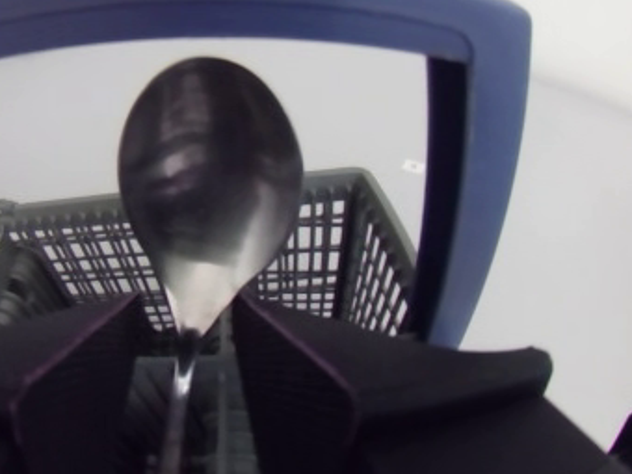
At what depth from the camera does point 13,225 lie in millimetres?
158

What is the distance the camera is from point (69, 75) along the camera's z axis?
0.521 m

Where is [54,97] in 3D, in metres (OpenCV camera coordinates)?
(-0.346, -0.189, 0.468)

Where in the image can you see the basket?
[82, 263]

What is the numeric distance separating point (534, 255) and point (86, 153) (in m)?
0.417

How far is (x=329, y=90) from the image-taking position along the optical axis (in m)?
0.451

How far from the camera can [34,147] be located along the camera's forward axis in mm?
384

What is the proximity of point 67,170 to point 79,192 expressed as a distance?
43 millimetres

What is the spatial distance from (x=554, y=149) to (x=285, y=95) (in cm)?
29.8

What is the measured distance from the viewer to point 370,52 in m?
0.524

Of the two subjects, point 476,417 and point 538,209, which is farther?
point 538,209

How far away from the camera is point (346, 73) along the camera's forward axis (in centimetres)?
48.0

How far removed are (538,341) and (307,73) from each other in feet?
1.257

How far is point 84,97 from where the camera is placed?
1.521ft

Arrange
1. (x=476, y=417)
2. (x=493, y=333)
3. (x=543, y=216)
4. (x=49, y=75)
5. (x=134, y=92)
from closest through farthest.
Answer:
(x=476, y=417) → (x=493, y=333) → (x=543, y=216) → (x=134, y=92) → (x=49, y=75)

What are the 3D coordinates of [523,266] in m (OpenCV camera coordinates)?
(0.154, 0.024, 0.283)

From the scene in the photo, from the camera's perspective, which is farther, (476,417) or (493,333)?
(493,333)

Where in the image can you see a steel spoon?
(207,186)

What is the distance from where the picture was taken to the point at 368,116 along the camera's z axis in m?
0.412
